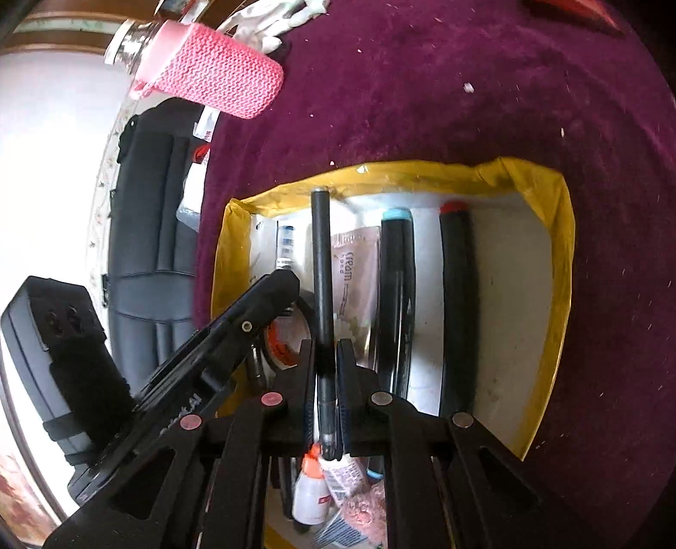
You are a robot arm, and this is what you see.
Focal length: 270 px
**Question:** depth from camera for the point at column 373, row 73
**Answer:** 0.149 meters

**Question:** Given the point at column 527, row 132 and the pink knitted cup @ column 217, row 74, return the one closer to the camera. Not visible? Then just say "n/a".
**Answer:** The point at column 527, row 132

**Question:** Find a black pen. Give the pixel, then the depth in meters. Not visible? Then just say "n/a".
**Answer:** column 322, row 272, 0.120 meters

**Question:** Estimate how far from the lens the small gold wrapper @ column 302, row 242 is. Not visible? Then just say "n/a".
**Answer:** n/a

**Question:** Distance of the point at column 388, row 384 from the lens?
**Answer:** 0.119 meters

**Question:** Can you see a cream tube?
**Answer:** Yes

